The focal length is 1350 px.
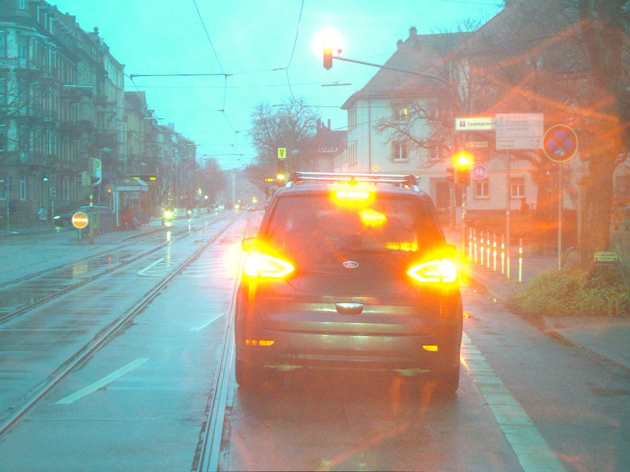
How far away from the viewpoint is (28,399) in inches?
423

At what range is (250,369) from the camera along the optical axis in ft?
34.1

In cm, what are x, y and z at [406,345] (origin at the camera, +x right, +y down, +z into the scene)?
(70, 82, 1025)

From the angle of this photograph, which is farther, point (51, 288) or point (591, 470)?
point (51, 288)

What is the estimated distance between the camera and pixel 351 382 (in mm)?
10381

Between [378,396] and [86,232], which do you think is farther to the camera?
[86,232]

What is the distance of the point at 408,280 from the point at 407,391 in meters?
0.90

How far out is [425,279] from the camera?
409 inches

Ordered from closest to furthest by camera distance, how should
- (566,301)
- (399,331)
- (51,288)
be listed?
1. (399,331)
2. (566,301)
3. (51,288)

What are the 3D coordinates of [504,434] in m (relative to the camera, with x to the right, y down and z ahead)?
(1.33, 1.38, 9.48)

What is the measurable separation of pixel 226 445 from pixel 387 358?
1.38 m

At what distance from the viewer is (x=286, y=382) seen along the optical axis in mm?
10433

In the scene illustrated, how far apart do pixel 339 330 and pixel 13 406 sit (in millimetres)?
2536

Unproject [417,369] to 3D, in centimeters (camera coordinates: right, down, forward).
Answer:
(78, 101, 1027)

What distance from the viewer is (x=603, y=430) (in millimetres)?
9771

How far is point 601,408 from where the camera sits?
11.0 m

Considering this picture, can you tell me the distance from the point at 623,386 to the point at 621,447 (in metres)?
3.18

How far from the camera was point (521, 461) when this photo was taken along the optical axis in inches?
339

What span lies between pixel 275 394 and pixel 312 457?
1.99 metres

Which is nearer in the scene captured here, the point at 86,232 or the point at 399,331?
the point at 399,331

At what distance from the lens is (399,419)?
10.0 m

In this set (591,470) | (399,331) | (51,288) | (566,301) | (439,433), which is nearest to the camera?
(591,470)

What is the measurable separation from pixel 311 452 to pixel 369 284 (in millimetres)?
2113
